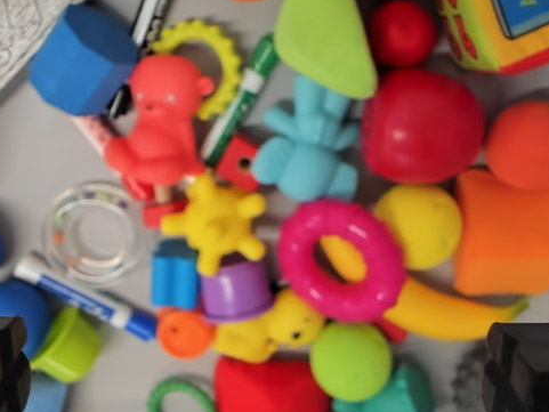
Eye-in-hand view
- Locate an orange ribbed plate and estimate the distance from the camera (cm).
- I'd need a view that shows the orange ribbed plate, and this one doesn't.
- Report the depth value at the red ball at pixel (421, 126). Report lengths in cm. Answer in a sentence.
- Seen from the camera, the red ball at pixel (421, 126) lies at a depth of 35.5 cm.
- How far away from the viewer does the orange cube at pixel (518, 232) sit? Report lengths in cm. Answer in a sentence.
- From the lens, the orange cube at pixel (518, 232) is about 41.0 cm away.
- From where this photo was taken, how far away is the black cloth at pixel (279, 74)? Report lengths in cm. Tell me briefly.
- This photo doesn't show any black cloth.
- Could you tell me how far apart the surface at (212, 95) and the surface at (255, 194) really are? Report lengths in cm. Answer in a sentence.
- The real-world distance between the surface at (212, 95) and the surface at (255, 194) is approximately 7.5 cm.
